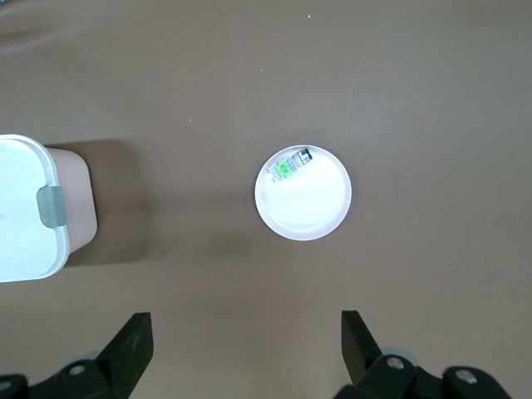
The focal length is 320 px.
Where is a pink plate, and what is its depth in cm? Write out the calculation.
Pixel: (302, 192)
Edge pixels: (254, 192), (352, 192)
Span in the image = 352 - 254 = 98 px
Real span ≈ 18.7 cm
Distance = focal length * real span / span in the image = 320 * 18.7 / 98 = 61.1 cm
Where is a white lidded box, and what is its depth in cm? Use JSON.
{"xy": [34, 208], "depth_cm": 50.9}
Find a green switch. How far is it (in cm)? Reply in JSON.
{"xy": [289, 165], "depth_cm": 59.9}
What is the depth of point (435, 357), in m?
0.67
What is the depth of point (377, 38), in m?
0.58
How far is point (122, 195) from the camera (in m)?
0.66
